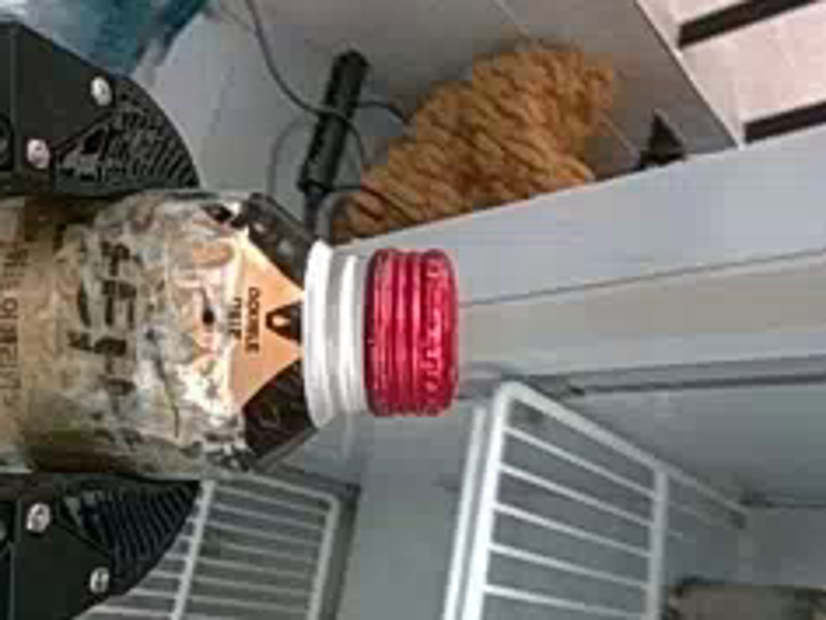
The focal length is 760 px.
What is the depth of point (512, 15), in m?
1.156
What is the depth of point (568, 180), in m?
1.047
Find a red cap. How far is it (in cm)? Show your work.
Position in the image: (411, 376)
Opposite edges: (411, 253), (411, 411)
Size in pixels = 411 - 253 = 158 px
Actual size ≈ 2.8 cm
Distance from the camera = focal length · actual size / size in pixels = 760 · 2.8 / 158 = 13.5 cm
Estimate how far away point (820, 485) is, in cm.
46.2
